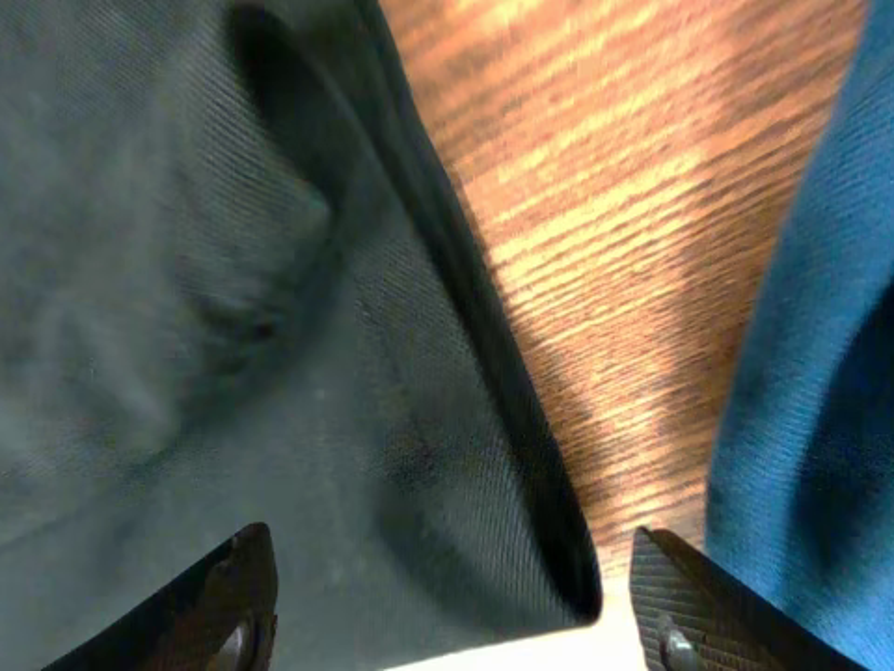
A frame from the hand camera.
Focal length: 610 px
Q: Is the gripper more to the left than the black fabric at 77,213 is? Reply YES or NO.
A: NO
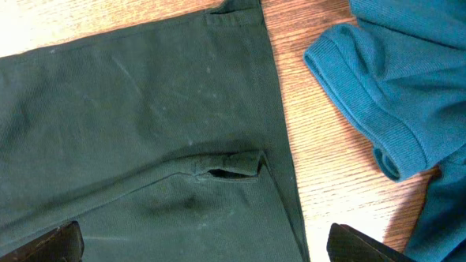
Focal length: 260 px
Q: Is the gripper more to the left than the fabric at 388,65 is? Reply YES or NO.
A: YES
